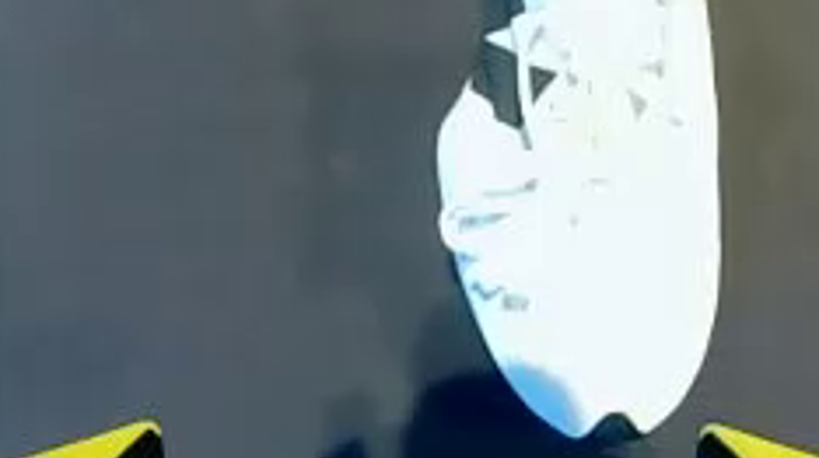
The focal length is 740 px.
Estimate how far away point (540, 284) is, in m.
0.24
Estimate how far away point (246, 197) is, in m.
0.33
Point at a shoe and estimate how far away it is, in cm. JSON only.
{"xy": [582, 124], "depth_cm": 23.8}
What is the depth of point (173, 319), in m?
0.32
